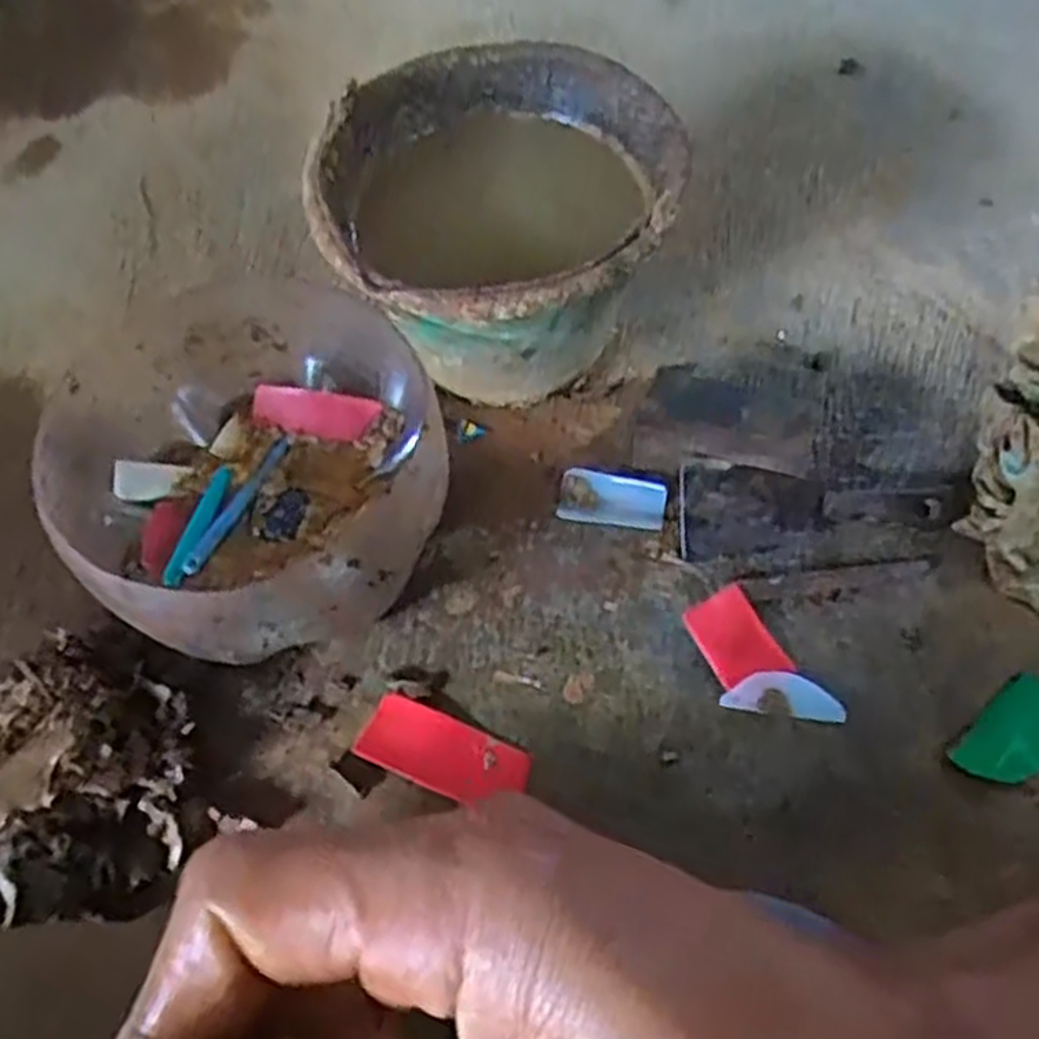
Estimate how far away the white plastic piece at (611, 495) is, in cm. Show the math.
Opposite edges: (559, 490), (666, 508)
True size: about 7.9 cm
Size in the image = sqrt((666 - 559)^2 + (508 - 490)^2) = 109 px
Focal length: about 950 px
Depth = focal length * true size / size in the image = 950 * 7.9 / 109 = 68.9 cm
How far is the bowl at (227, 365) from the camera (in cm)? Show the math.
Opposite edges: (31, 469), (449, 469)
True size: about 28.5 cm
Size in the image = 449 - 31 = 418 px
Depth = focal length * true size / size in the image = 950 * 28.5 / 418 = 64.8 cm
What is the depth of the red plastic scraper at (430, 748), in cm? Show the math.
Opposite edges: (367, 720), (523, 790)
True size: about 10.7 cm
Size in the image = sqrt((523 - 367)^2 + (790 - 720)^2) = 171 px
Depth = focal length * true size / size in the image = 950 * 10.7 / 171 = 59.4 cm
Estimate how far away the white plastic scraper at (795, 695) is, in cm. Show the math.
Opposite edges: (720, 696), (846, 716)
True size: about 8.3 cm
Size in the image = sqrt((846 - 720)^2 + (716 - 696)^2) = 128 px
Depth = focal length * true size / size in the image = 950 * 8.3 / 128 = 61.6 cm
